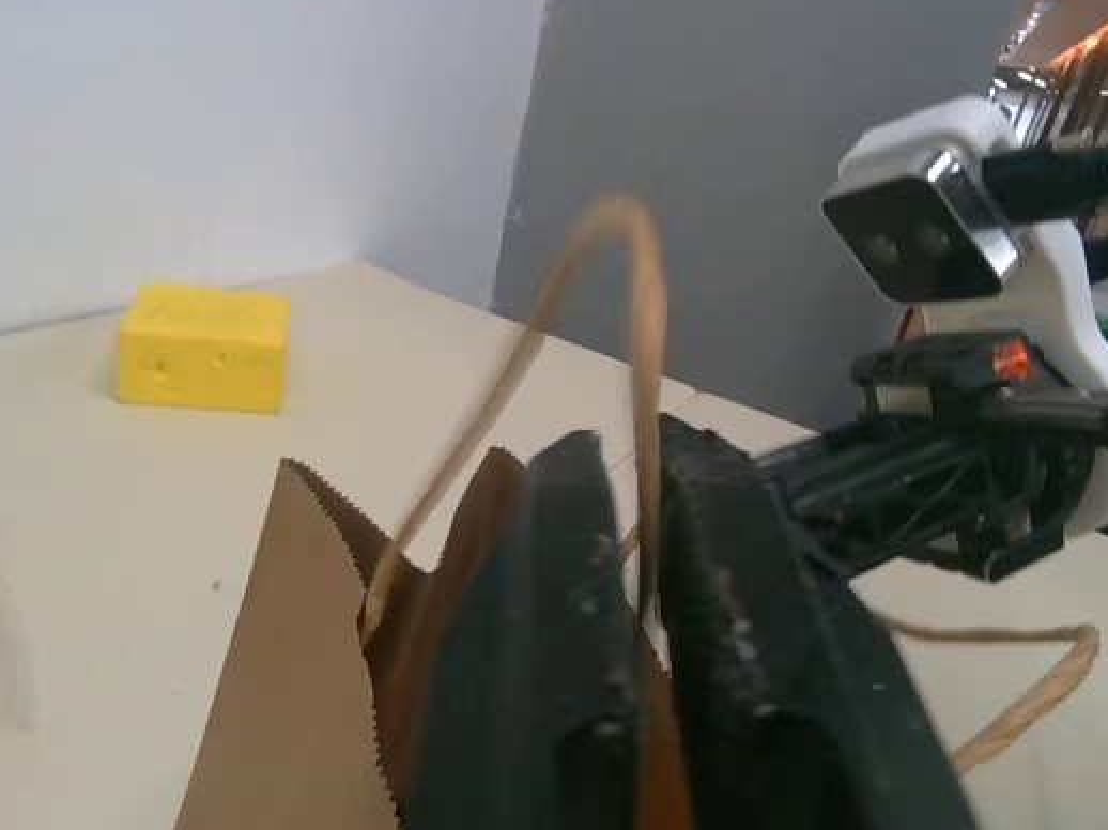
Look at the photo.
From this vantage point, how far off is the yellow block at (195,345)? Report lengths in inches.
19.7 inches from the camera.
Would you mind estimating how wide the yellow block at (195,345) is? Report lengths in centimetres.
It's about 9.3 centimetres across.
